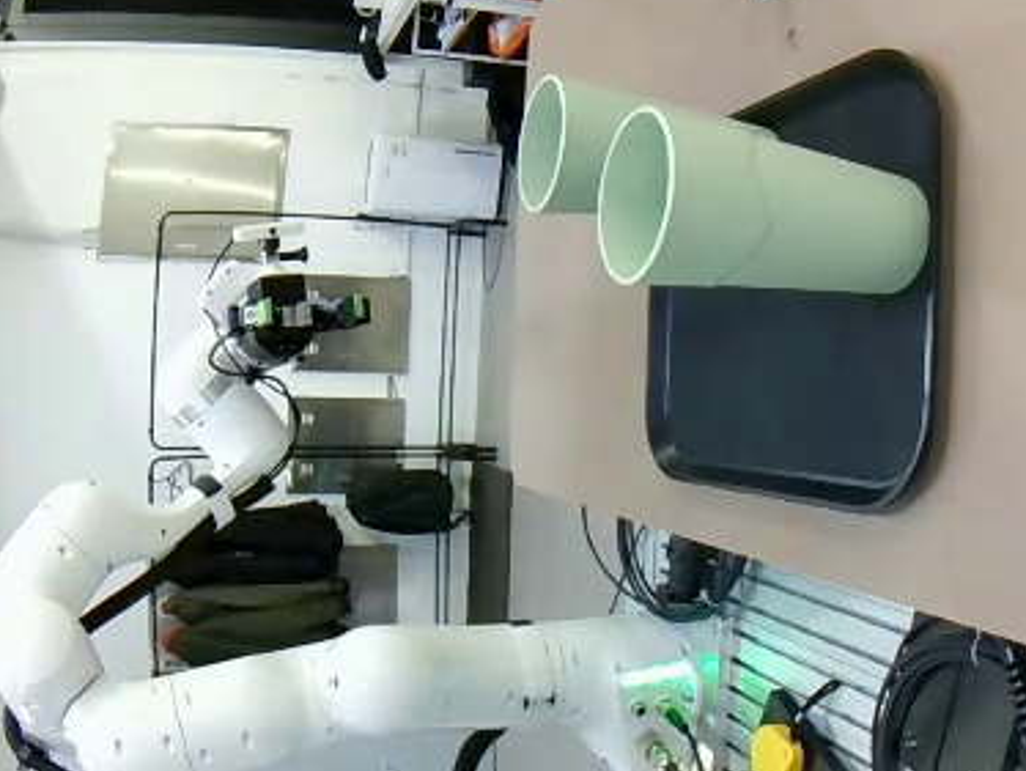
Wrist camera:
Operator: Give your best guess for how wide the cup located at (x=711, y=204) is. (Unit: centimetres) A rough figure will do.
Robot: 7 cm
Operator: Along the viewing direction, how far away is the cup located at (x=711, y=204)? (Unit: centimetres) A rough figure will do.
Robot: 43 cm
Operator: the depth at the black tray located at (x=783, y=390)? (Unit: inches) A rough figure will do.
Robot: 25 in
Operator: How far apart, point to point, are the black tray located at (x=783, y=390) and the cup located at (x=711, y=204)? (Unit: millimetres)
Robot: 220 mm
